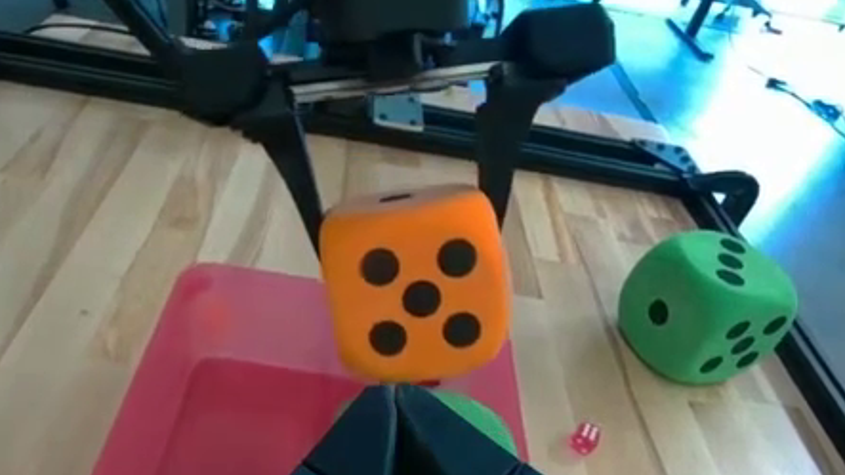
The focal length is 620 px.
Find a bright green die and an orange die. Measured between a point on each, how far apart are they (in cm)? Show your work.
Bright green die: at (706, 294), depth ≈ 39.2 cm
Orange die: at (414, 266), depth ≈ 21.3 cm
Gap in the image plane ≈ 20.6 cm
Depth gap = 39.2 − 21.3 = 17.9 cm
Total distance = √(gap in the image plane² + depth gap²) = √(20.6² + 17.9²) = 27.3 cm
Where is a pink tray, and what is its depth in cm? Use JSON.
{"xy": [241, 390], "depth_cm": 36.9}
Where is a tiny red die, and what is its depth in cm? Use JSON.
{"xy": [584, 439], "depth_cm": 37.2}
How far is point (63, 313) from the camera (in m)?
0.393
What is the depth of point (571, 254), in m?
0.531
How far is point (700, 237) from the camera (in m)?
0.424
